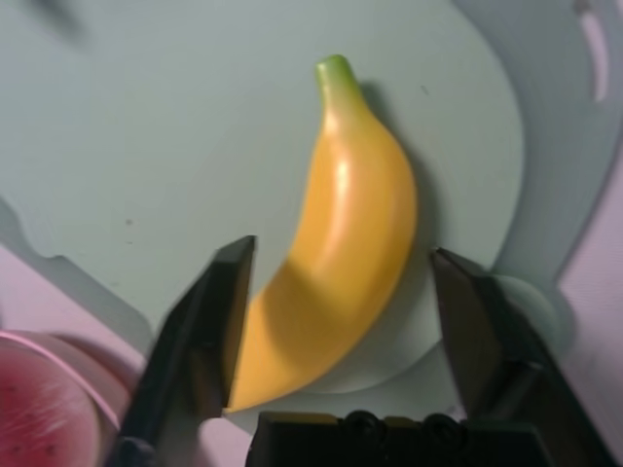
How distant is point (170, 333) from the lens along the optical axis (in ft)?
0.264

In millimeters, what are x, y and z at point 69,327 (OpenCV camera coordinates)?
(-140, 53, 224)

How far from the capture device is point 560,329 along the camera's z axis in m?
0.117

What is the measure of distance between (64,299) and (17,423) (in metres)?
0.064

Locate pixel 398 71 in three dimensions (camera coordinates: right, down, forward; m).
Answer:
(0.028, -0.053, 0.123)

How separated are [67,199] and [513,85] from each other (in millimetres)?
212

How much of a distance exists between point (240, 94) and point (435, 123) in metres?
0.075

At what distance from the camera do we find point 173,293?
184 millimetres

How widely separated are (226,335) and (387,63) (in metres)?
0.097

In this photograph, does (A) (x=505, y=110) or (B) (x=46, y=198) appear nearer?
(A) (x=505, y=110)

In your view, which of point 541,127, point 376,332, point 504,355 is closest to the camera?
point 504,355

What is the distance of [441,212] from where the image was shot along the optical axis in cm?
12.6

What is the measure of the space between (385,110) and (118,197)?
5.35 inches

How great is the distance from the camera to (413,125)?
0.125 m

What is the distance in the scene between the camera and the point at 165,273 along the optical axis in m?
0.184

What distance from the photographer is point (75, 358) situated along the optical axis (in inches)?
8.01

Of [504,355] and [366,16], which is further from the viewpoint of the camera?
[366,16]

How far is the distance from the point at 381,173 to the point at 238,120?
0.067 m

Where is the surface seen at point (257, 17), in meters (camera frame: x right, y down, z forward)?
(-0.019, -0.081, 0.141)

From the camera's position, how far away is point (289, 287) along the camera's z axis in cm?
13.4

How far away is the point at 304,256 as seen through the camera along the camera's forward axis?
0.128 m

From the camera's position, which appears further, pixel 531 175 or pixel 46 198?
pixel 46 198

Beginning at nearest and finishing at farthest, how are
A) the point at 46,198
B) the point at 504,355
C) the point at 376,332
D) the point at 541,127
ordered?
the point at 504,355
the point at 541,127
the point at 376,332
the point at 46,198
